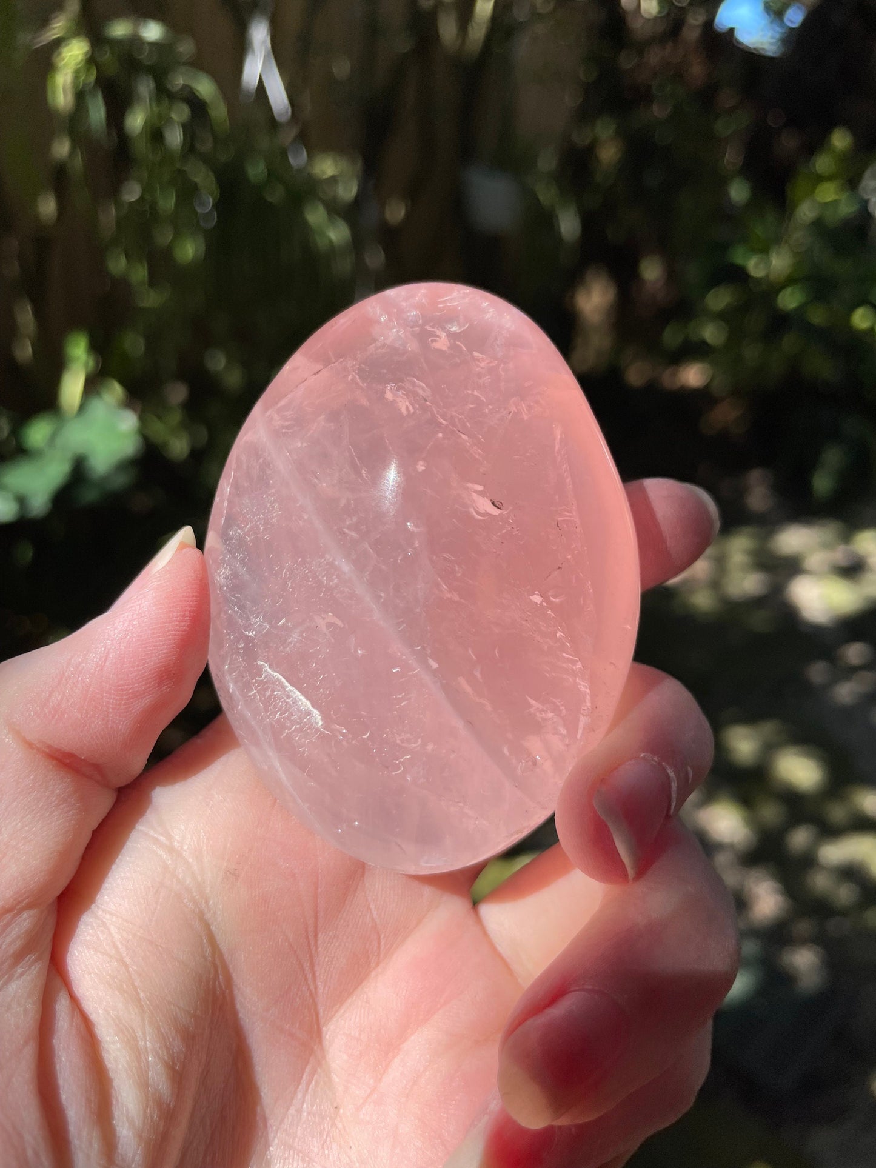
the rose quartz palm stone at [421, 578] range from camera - 148 millimeters
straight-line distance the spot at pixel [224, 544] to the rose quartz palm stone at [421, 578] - 30 millimeters
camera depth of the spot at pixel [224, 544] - 161 millimeters
